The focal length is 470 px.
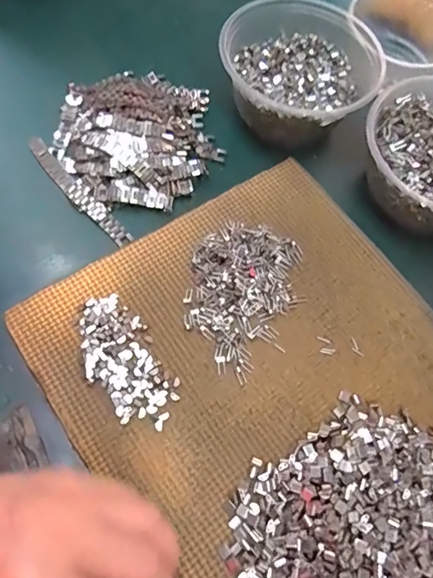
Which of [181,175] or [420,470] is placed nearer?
[420,470]

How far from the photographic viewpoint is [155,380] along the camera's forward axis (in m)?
0.31

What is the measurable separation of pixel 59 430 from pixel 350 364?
20.3cm

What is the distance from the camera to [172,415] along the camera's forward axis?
305mm

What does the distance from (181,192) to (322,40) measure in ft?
0.65

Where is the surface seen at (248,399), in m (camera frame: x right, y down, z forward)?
(0.022, 0.074, 0.316)

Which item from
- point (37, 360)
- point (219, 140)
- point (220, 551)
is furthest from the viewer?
point (219, 140)

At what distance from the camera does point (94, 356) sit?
0.31 metres

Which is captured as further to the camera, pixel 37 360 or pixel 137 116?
pixel 137 116

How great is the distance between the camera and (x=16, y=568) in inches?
7.74

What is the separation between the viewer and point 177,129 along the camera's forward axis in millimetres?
393

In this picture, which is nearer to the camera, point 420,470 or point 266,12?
point 420,470

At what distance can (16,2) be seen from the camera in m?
0.48

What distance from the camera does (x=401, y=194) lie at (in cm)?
35.7

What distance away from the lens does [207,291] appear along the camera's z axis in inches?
13.45

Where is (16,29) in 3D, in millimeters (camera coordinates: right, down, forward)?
(-197, -255, 460)

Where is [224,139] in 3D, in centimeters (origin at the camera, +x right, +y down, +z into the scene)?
(0.7, -13.5, 42.4)

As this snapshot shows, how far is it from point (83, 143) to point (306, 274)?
0.21 meters

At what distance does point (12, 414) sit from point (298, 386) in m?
0.19

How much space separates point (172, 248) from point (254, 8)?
0.743 ft

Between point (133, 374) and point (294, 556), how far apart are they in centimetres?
14.6

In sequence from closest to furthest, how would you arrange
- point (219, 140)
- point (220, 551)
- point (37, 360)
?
1. point (220, 551)
2. point (37, 360)
3. point (219, 140)

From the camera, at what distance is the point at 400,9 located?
0.48 meters
